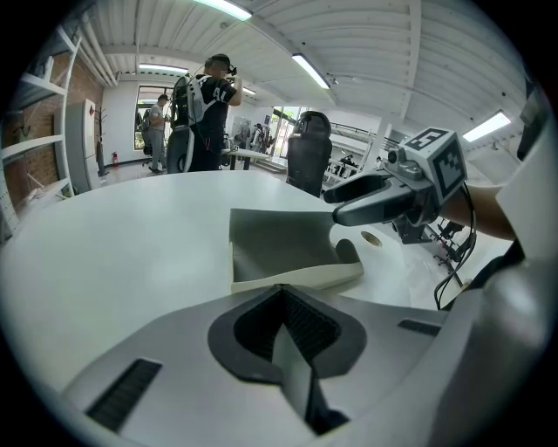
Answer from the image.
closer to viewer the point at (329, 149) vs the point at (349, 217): the point at (349, 217)
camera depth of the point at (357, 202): 13.7 cm
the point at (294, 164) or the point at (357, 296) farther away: the point at (294, 164)
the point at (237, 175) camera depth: 44.0 cm
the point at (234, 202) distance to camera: 26.5 cm
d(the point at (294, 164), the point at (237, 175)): 64.6 cm
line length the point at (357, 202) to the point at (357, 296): 11.2 cm
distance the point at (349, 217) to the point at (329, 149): 64.1 cm
